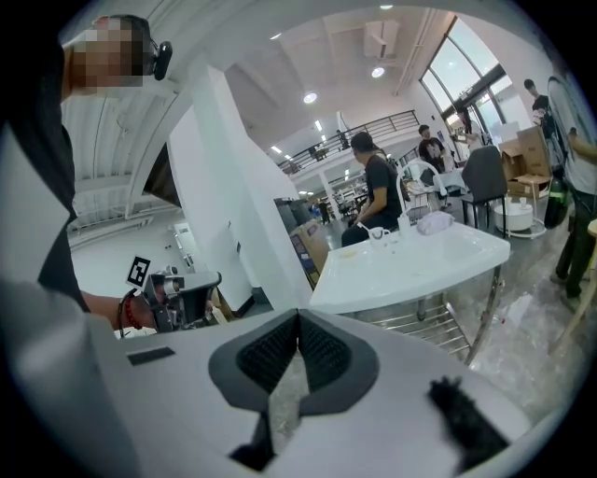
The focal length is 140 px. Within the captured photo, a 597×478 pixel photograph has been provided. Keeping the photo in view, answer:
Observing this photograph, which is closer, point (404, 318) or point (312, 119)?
point (404, 318)

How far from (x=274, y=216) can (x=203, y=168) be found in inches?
52.45

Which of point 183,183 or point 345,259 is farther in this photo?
point 183,183

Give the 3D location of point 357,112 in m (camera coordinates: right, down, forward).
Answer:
(2.467, -5.453, 4.609)

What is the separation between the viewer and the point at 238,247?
1523 millimetres

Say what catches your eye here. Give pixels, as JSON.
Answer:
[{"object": "toothbrush", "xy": [363, 226]}]

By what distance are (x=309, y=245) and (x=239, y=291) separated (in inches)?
39.58

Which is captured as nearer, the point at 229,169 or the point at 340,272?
the point at 340,272

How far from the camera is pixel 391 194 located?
0.951m

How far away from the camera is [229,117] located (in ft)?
2.236

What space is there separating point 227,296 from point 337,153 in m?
6.394

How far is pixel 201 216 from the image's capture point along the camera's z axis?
1326 millimetres

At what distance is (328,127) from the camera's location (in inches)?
206.24

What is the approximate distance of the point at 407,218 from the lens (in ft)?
1.939

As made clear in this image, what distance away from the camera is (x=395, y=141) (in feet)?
14.728

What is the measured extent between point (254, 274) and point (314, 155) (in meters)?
6.045

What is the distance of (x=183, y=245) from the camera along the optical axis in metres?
3.209

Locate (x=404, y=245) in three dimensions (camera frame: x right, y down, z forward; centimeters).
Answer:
(50.7, 3.1, 59.6)
